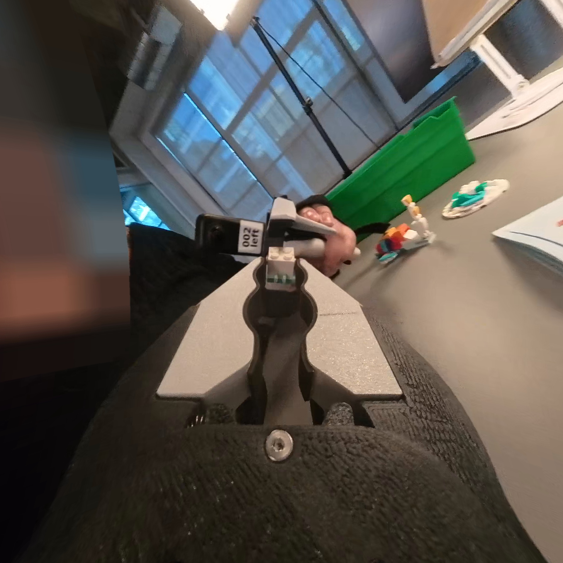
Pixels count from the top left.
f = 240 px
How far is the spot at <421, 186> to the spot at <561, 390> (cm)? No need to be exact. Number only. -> 38
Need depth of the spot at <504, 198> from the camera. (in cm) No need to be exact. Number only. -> 24
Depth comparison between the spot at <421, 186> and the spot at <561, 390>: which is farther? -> spot at <421, 186>
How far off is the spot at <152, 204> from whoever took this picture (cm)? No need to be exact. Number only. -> 331
